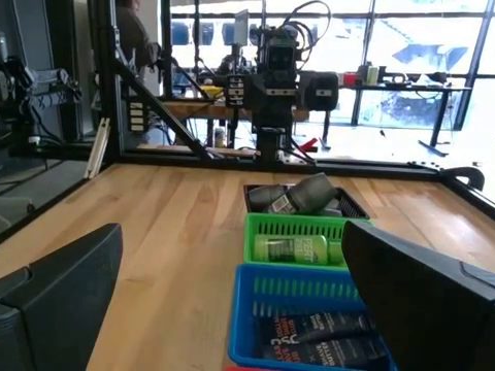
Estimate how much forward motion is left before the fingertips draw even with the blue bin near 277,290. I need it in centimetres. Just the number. 16.9
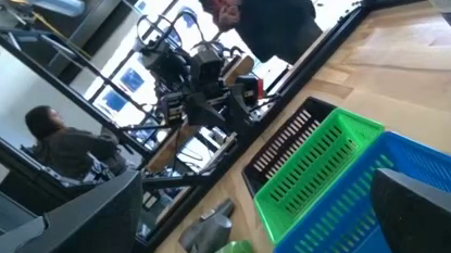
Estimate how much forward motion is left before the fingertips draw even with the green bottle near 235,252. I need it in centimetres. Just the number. 28.5
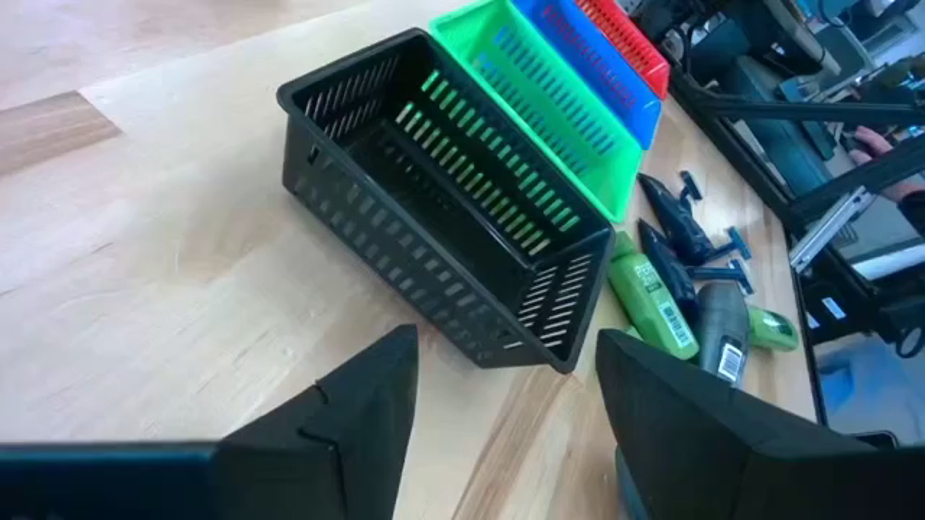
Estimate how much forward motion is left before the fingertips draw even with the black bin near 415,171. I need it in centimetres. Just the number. 18.4
